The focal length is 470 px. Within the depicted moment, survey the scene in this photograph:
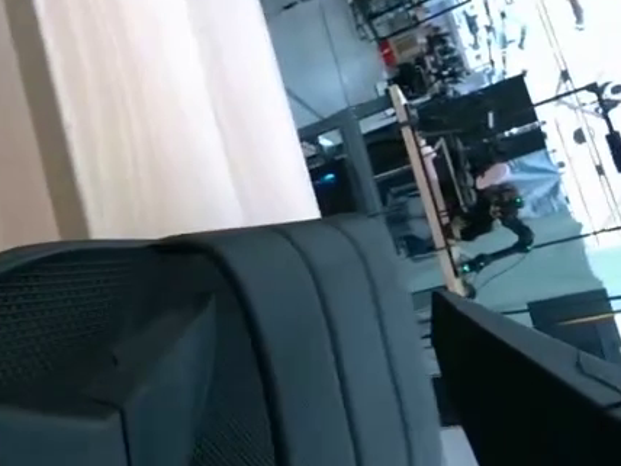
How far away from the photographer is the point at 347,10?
4011mm

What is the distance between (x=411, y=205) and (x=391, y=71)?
1.373 m

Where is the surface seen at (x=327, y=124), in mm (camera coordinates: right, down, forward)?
(102, -716, 3103)

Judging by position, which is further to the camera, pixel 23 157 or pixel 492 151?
pixel 492 151

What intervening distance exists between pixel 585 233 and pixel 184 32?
3.598 metres

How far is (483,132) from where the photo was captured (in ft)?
10.824

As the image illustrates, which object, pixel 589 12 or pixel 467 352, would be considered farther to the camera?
pixel 589 12

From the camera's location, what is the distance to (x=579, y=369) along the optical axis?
0.070 metres

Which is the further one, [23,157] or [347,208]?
[347,208]

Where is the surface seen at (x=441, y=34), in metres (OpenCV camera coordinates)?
(1.027, -1.571, 3.763)

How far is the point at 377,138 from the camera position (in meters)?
3.158

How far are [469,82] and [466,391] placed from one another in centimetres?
393.4

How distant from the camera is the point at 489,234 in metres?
3.053

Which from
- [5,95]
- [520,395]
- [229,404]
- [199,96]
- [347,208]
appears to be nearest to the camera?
[520,395]

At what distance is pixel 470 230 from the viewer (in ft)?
9.691

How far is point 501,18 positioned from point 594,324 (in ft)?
7.690

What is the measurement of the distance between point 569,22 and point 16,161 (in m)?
4.097

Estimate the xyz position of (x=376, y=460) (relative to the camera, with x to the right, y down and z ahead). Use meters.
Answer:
(0.018, 0.064, 0.133)

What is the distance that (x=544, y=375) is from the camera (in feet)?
0.228

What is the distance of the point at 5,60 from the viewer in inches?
11.43

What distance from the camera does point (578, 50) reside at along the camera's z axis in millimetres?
3463

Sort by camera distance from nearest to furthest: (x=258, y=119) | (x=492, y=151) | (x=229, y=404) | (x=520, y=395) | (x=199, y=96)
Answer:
(x=520, y=395), (x=229, y=404), (x=199, y=96), (x=258, y=119), (x=492, y=151)
